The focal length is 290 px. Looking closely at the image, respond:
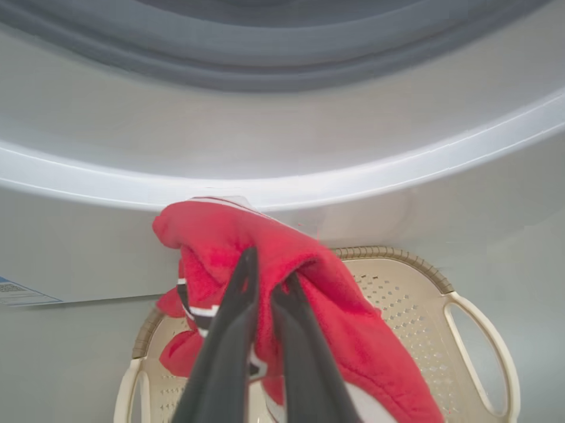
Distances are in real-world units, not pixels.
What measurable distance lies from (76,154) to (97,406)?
27.3 centimetres

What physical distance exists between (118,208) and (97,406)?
0.810 feet

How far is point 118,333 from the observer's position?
0.308 meters

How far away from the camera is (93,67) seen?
10.4cm

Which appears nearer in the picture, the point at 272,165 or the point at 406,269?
the point at 272,165

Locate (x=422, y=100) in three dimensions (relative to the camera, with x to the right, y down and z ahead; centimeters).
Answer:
(7.3, -5.8, 15.5)

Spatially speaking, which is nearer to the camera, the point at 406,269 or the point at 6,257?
the point at 6,257

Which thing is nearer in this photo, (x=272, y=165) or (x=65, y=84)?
(x=65, y=84)

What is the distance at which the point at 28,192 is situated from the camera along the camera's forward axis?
0.435 ft

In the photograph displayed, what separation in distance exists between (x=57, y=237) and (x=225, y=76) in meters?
0.149

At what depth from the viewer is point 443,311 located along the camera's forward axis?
23.9cm

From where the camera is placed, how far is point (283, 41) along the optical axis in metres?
0.110

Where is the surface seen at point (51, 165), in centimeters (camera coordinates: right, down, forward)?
(-11.7, -2.3, 13.6)

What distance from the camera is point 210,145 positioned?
0.504ft

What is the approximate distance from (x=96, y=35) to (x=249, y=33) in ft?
0.180

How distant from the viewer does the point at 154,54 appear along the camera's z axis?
105 millimetres

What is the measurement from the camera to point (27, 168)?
0.427 ft
